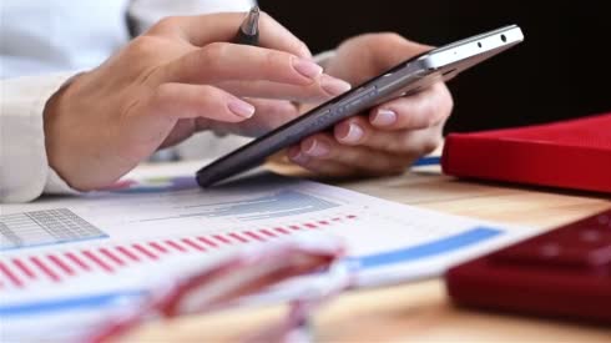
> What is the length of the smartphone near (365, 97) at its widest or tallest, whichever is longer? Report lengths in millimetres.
close to 145 mm
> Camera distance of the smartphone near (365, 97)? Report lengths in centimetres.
55.5 cm, roughly.
